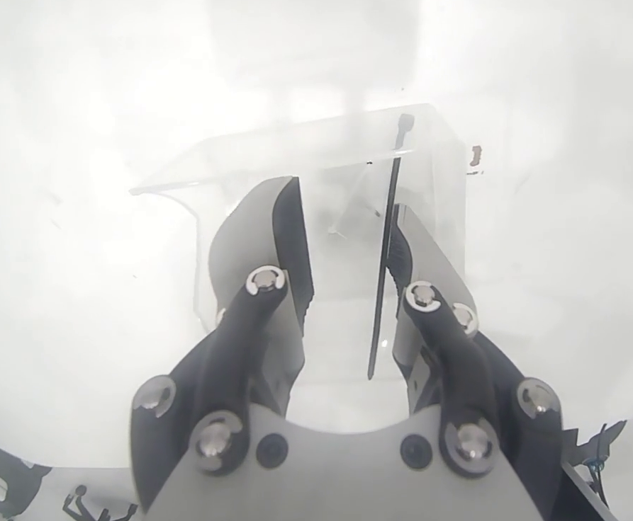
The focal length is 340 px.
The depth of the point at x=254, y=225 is 4.2 inches.
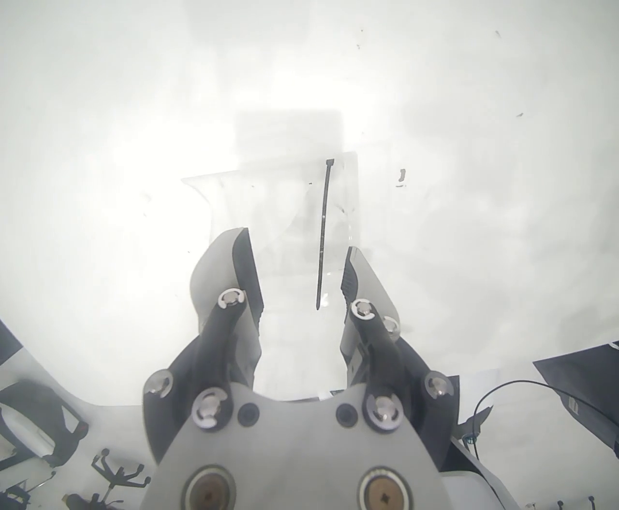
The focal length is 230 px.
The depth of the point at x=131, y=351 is 9.7 inches.
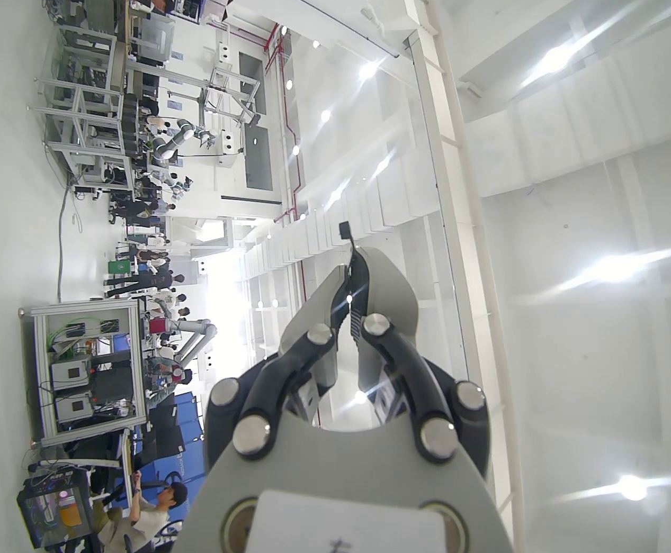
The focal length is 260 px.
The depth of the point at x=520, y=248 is 124.8 inches.
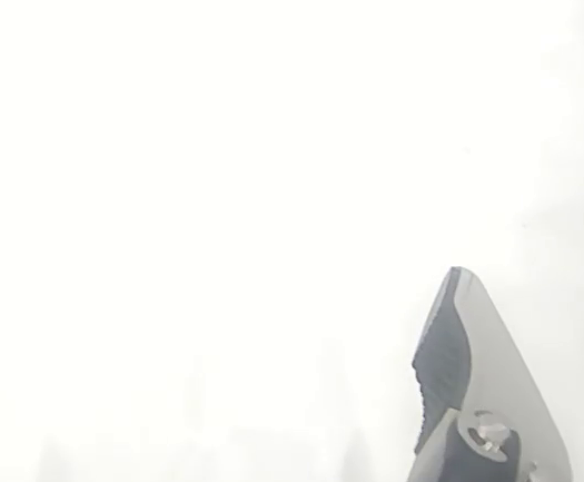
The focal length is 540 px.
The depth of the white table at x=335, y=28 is 13.8 inches.
